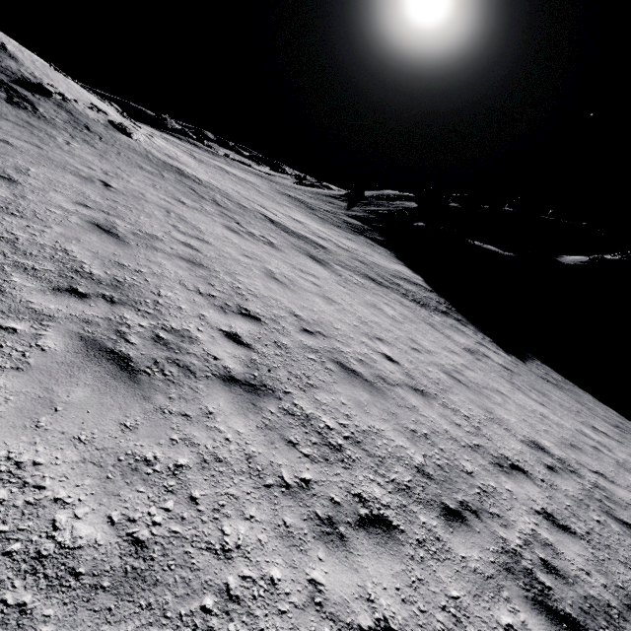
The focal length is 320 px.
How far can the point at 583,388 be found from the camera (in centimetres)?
1524

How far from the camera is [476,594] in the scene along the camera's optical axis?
3.21 metres

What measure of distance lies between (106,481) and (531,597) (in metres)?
4.54

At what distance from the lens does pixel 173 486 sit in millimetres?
2723

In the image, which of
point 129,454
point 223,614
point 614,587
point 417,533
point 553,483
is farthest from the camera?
point 553,483

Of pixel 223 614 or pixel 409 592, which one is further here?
pixel 409 592

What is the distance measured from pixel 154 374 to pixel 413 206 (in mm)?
52198

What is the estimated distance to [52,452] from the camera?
8.25 ft

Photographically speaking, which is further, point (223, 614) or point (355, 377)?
point (355, 377)

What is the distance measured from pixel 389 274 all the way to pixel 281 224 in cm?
809

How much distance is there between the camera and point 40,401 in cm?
283

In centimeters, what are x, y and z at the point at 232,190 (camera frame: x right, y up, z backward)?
(-592, 886, -2241)

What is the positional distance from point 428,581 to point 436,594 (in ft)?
0.35

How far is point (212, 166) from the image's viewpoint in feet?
100

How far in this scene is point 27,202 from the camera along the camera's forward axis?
606 cm

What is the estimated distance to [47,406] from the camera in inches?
111

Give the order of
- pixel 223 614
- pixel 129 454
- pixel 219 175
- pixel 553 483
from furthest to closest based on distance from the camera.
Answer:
pixel 219 175 > pixel 553 483 > pixel 129 454 > pixel 223 614

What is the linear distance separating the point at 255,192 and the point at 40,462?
2862 cm

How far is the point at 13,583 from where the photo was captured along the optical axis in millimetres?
1823

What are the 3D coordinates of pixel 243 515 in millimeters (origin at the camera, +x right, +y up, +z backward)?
(-641, -1766, -2791)

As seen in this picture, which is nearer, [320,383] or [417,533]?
[417,533]

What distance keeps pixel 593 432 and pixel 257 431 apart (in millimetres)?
12338

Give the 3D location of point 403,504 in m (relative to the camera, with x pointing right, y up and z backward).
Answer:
(1.07, -2.29, -3.82)
